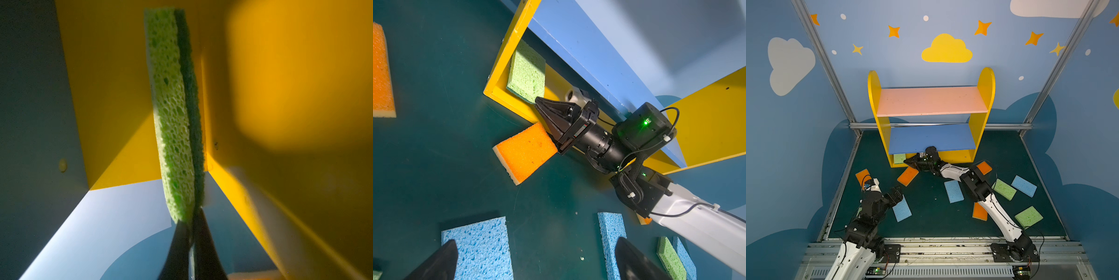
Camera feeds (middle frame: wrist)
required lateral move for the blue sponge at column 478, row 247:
Left.
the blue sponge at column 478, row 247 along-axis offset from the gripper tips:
5.7 centimeters.
